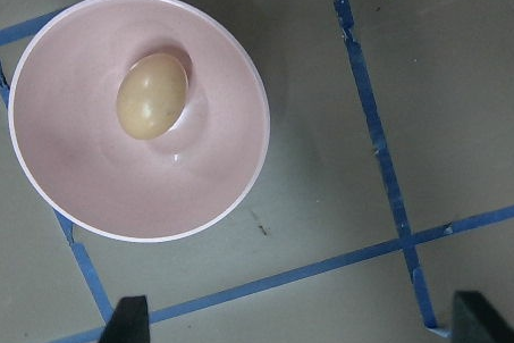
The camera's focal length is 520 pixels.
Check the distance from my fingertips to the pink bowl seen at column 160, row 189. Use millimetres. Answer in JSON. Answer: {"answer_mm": 210}
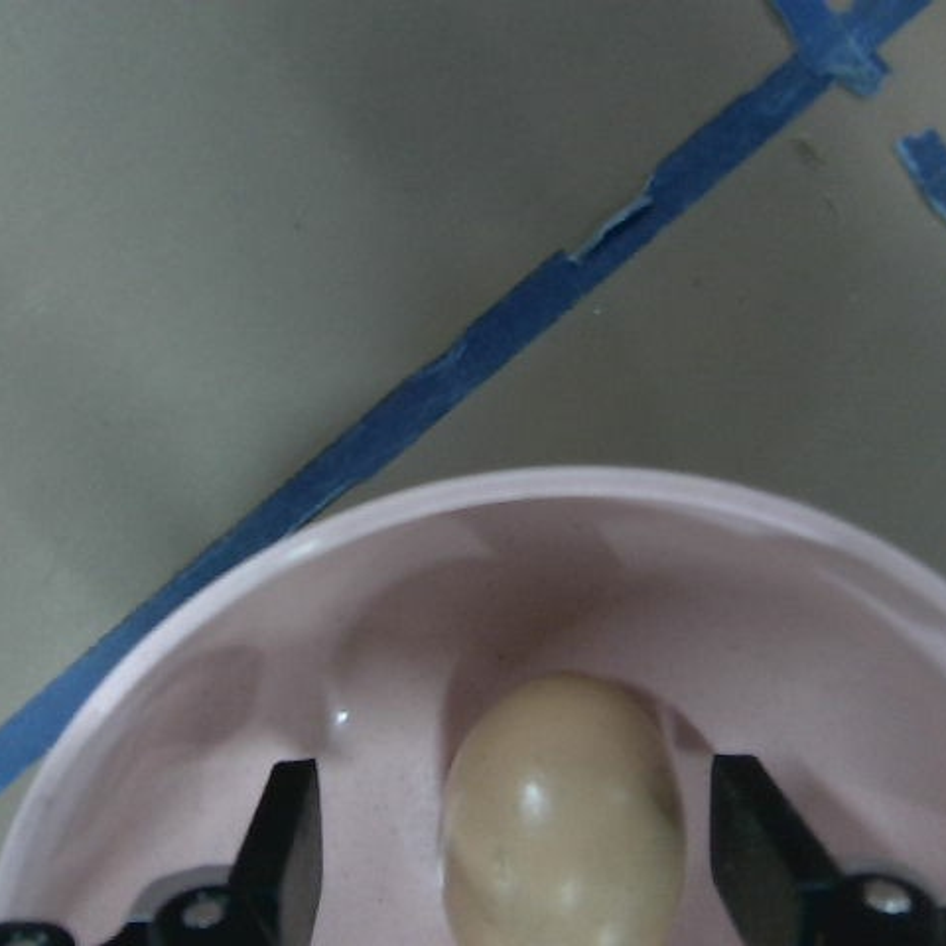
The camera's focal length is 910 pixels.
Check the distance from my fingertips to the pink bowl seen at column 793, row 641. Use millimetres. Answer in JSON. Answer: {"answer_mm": 56}
